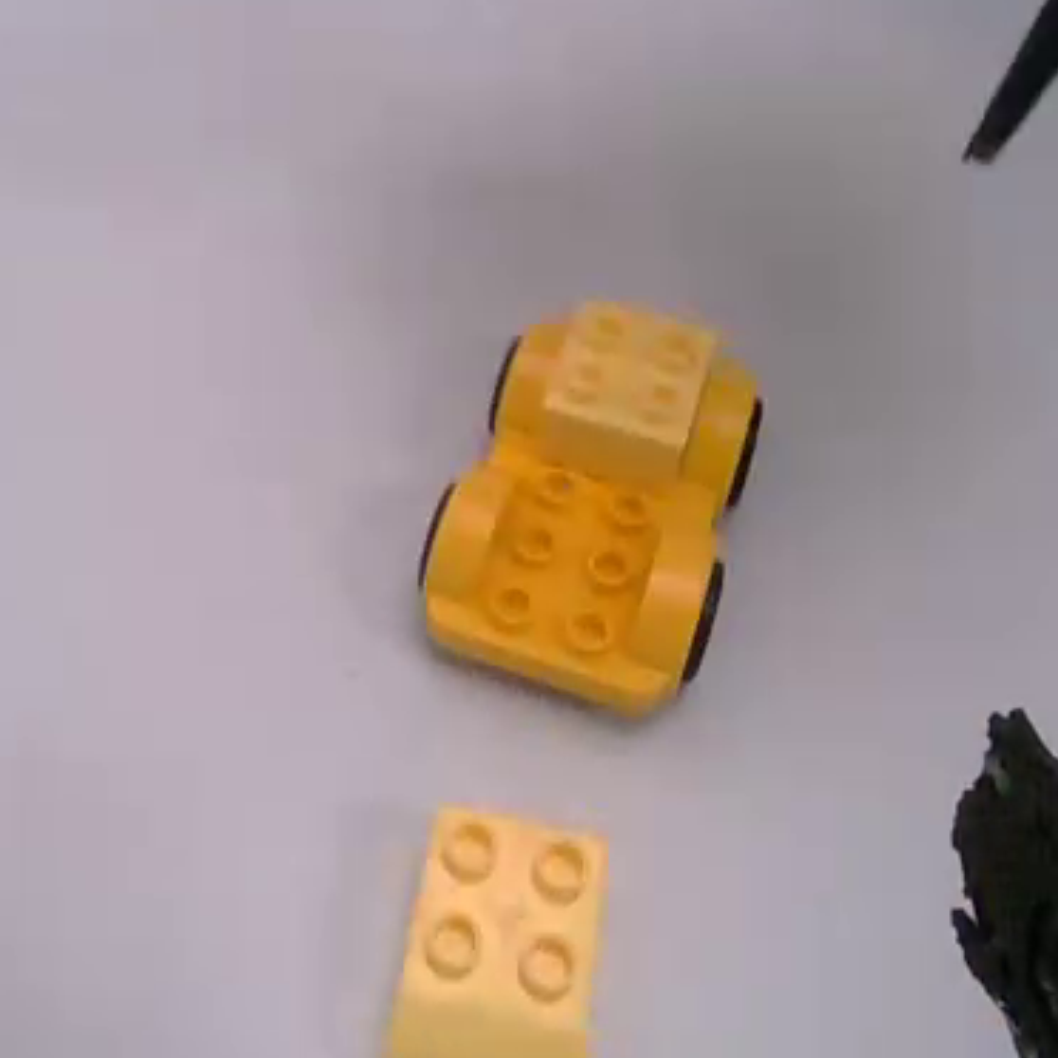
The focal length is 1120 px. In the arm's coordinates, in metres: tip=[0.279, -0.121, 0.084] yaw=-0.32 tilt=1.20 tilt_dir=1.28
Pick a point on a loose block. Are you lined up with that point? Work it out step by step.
Loose block: pixel (499, 948)
Where the gripper would land if lowered straight down: below the image
Error right in the image ≈ 0.006 m
Error up in the image ≈ 0.019 m
Image right, in the arm's axes = (cos(yaw), sin(yaw)) = (cos(-0.32), sin(-0.32)) = (0.949, -0.315)
Image up, in the arm's axes = (-sin(yaw), cos(yaw)) = (0.315, 0.949)
Move = error right × image right + error up × image up = 0.006 × (0.949, -0.315) + 0.019 × (0.315, 0.949) = (0.012, 0.016) m
Goal = tip + move = (0.279, -0.121) + (0.012, 0.016) = (0.291, -0.105) m
Distance to move = √(0.012² + 0.016²) = 0.02000 m
Lined up (within 0.02 m)? 0.02000 ≥ 0.02, so no
